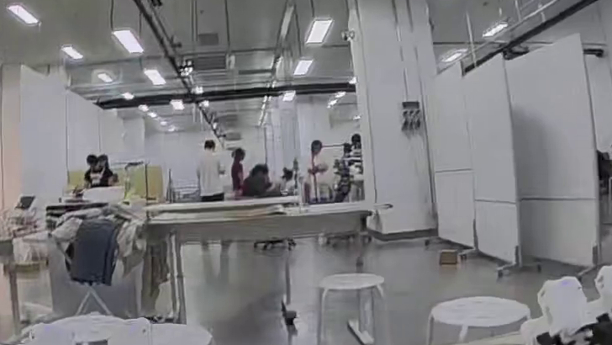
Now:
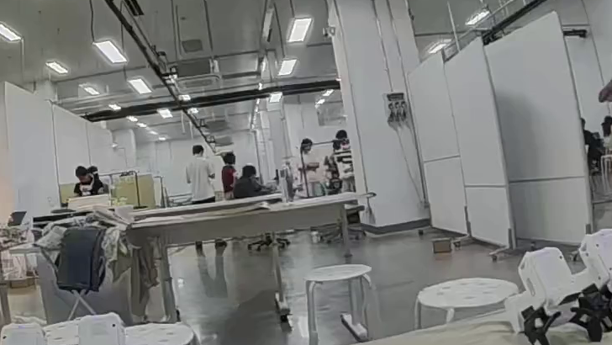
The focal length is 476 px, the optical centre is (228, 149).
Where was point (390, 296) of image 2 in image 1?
[396, 306]
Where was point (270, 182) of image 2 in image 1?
[277, 180]
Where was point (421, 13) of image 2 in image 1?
[440, 21]
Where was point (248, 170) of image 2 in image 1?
[259, 169]
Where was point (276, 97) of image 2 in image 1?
[289, 95]
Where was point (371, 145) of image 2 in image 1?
[383, 152]
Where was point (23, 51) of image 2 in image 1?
[40, 35]
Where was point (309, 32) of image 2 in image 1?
[328, 33]
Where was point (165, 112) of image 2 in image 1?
[177, 103]
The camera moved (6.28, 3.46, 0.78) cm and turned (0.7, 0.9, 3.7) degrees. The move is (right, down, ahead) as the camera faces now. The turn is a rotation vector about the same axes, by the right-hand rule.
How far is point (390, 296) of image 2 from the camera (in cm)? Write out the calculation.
Match in image 1: (396, 306)
Lens distortion: too large to triangulate
Depth by eye ≈ 315.7 cm
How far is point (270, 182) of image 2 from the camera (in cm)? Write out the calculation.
Match in image 1: (277, 180)
Lens distortion: small
Corrected for the turn = (277, 180) rotated by (-0.7, -0.9, -3.7) degrees = (272, 183)
Shift in x = 272 - 270 = 2 px, too small to triangulate
Depth by eye ≈ 722.3 cm
